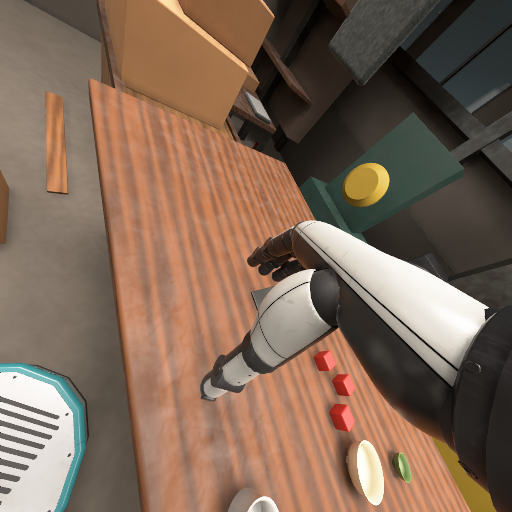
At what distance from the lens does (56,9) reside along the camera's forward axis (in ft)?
5.714

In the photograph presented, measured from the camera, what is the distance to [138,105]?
65.3 cm

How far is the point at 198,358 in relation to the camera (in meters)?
0.399

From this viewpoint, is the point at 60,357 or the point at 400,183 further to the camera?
the point at 400,183

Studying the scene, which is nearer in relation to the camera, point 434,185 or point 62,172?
point 62,172

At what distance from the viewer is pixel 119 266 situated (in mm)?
391

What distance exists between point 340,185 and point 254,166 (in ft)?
4.361

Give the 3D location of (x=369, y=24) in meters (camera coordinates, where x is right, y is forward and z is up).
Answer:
(0.893, 1.437, 1.821)

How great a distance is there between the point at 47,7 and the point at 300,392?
3.631 meters

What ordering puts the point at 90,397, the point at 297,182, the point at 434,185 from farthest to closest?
the point at 297,182, the point at 434,185, the point at 90,397

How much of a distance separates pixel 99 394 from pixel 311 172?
3608 mm

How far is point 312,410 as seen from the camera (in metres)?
0.505

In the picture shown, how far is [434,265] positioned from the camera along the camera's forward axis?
1.436 m

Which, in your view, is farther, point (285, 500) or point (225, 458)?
point (285, 500)

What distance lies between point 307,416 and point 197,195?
731mm

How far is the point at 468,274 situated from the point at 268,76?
3.271 metres

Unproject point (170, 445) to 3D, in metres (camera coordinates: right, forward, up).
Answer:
(-0.147, 0.314, -0.325)

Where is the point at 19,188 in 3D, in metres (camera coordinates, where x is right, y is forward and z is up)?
(-1.327, 1.025, 0.379)

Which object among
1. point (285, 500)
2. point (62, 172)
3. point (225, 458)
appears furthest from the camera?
point (62, 172)

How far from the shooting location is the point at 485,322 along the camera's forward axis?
5.6 cm

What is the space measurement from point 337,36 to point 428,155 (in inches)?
52.37

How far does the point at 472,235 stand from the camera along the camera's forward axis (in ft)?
6.514

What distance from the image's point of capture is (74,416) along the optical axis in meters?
0.627
